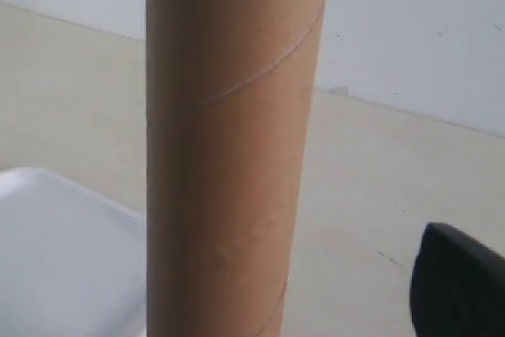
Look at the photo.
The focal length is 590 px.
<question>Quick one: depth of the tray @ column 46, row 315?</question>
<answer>36.5cm.</answer>
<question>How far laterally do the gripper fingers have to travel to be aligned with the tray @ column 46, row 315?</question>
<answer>8.3cm to the left.</answer>
